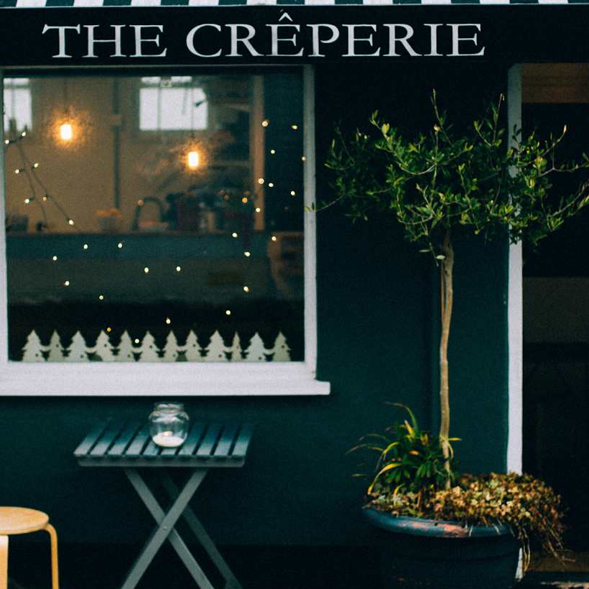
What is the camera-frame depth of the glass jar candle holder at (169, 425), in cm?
468.0
